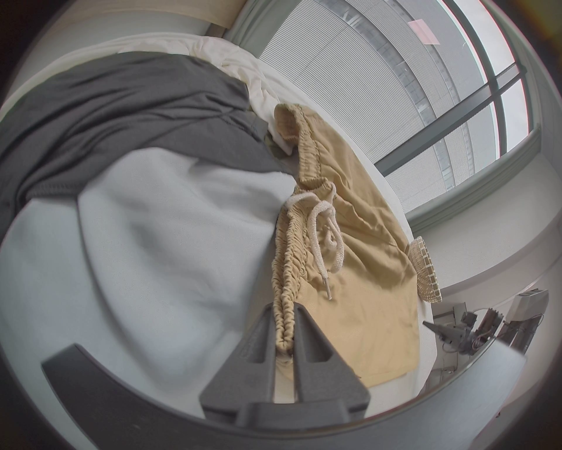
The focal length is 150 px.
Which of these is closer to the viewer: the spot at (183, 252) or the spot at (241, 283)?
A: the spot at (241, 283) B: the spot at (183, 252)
B
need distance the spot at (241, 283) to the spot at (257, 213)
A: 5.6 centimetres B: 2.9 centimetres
A
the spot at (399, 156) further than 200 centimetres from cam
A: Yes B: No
B
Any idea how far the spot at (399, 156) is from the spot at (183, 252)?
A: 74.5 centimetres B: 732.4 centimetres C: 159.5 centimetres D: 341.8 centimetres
C
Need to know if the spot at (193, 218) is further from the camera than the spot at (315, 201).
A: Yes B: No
B
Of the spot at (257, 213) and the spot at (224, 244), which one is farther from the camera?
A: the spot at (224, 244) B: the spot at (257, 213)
B
